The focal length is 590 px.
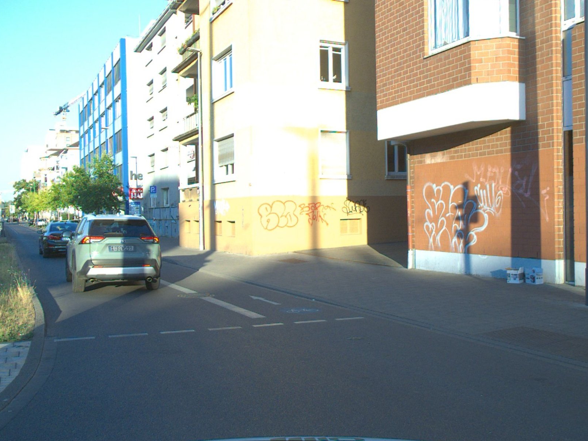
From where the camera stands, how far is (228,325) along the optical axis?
857 centimetres

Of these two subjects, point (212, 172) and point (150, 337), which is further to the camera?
point (212, 172)

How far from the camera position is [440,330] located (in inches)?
321

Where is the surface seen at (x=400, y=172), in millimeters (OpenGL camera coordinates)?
(4482, 1936, -25130)

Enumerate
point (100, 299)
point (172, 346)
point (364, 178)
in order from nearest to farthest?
point (172, 346), point (100, 299), point (364, 178)

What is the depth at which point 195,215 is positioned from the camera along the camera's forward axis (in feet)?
93.4

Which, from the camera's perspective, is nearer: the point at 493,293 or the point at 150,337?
the point at 150,337

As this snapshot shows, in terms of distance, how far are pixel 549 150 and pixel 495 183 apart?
1.57 meters

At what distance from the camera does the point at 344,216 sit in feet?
77.8

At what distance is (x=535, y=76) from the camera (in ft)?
40.4

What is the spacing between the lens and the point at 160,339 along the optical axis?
757cm

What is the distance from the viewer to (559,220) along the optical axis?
470 inches

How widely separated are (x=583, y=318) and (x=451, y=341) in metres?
2.32

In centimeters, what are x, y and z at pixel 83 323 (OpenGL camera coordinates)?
(-305, -142, -858)

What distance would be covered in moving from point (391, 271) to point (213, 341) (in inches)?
327

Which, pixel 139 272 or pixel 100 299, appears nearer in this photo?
pixel 100 299

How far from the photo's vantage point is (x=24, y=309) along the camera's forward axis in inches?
380

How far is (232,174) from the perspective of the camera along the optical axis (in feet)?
80.4

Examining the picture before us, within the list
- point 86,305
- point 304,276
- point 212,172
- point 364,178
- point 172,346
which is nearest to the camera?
point 172,346

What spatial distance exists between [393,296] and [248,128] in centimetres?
1239

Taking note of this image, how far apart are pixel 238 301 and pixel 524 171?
6.59 meters

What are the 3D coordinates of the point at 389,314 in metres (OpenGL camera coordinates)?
(1.53, -1.43, -9.53)

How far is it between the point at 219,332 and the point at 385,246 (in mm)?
14609
